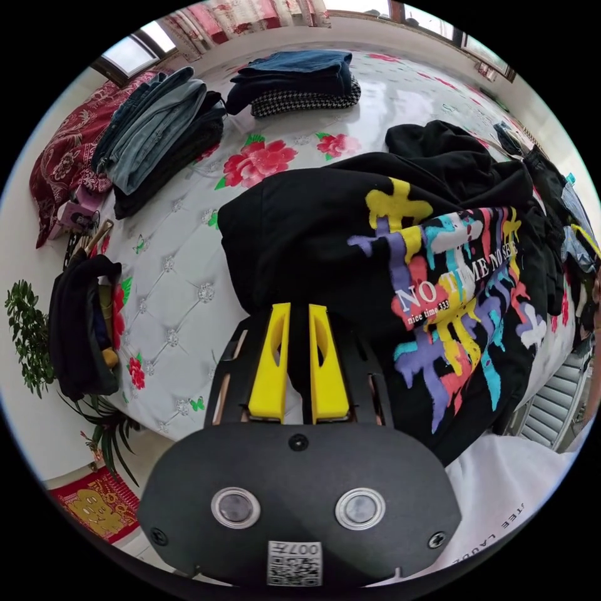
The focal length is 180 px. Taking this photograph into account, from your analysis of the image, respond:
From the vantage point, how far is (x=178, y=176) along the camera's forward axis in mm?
410

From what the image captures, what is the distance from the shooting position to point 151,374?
38.6 centimetres

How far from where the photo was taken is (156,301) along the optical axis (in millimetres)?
390

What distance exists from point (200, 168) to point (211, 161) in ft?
0.141

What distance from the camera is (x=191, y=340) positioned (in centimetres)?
36.7

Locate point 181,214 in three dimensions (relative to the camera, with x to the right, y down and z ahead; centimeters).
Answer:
(-34.7, -26.2, 39.2)

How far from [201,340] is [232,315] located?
0.106 m

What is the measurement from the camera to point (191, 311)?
369 mm

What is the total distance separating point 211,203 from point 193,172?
19.6 centimetres

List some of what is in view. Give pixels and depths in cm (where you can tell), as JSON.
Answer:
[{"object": "red pillow", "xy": [62, 150]}, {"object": "flowered white bed", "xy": [181, 275], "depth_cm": 37.8}, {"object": "black bag", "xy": [81, 332]}, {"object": "black hoodie", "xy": [325, 231]}]

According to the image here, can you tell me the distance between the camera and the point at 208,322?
0.361 meters

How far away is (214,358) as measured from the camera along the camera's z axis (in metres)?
0.356

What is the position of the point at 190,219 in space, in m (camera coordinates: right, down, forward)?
(-0.304, -0.234, 0.384)

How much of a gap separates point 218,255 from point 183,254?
0.116 meters

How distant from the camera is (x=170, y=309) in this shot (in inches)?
14.96
